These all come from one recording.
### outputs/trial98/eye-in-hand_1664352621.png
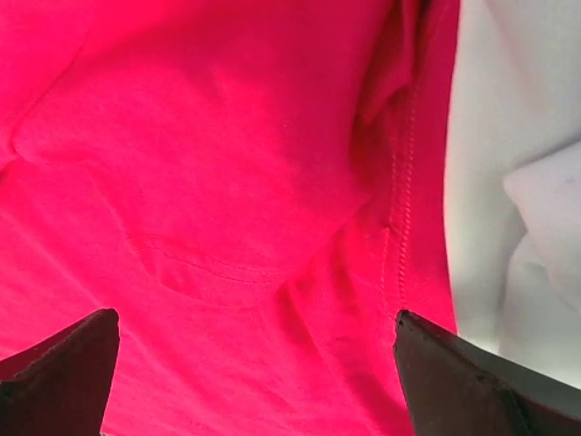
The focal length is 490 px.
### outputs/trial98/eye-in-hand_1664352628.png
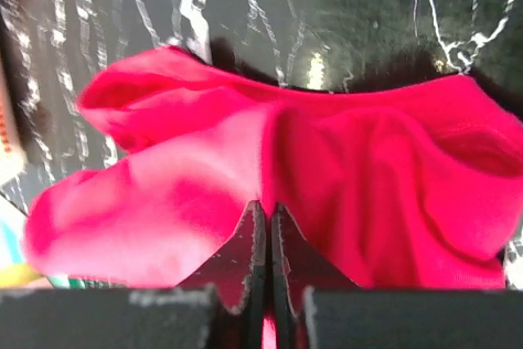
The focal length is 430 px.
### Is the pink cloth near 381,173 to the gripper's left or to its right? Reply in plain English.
I'd say right.

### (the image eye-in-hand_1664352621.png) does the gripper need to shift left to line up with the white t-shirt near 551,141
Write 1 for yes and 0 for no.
0

